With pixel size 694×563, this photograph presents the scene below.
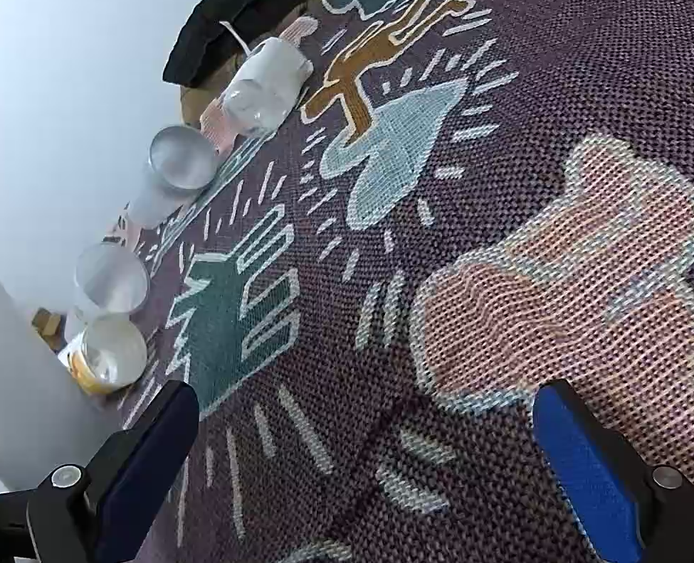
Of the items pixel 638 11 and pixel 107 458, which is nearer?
pixel 107 458

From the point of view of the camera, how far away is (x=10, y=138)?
155.9cm

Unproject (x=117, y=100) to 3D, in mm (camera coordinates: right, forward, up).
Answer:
(-1001, 1591, 767)

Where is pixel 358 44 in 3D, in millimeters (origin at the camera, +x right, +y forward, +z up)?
(9, 382, 230)

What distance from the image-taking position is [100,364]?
1.023 ft

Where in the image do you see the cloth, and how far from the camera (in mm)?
[606, 95], 142 mm

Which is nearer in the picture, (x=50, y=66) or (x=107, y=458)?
(x=107, y=458)

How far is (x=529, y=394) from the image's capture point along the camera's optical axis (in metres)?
0.12

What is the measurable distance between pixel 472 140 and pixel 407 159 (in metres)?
0.04

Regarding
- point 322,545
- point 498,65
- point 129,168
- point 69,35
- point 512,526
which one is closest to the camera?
point 512,526

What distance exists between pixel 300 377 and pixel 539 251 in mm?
117

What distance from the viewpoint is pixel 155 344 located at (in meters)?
0.35

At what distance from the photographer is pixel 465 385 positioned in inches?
5.42

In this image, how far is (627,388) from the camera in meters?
0.10

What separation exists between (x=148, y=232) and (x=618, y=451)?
2.042 ft

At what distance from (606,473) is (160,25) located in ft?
6.18

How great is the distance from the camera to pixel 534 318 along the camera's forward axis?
0.425ft

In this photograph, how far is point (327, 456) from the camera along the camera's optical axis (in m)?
0.16
